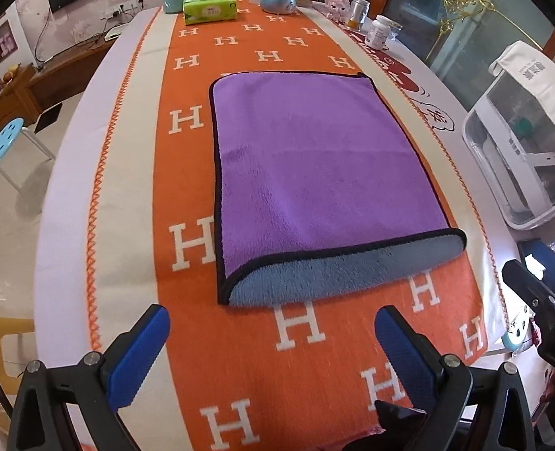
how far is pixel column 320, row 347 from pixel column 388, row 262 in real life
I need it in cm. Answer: 10.4 centimetres.
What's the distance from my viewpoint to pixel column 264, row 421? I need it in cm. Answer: 16.1 centimetres.
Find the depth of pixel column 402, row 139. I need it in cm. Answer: 32.1 centimetres.
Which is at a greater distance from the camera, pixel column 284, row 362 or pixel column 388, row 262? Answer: Pixel column 388, row 262.
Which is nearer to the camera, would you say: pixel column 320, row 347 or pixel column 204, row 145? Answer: Pixel column 320, row 347.
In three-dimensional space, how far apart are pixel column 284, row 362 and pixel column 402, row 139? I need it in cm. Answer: 33.7 centimetres.
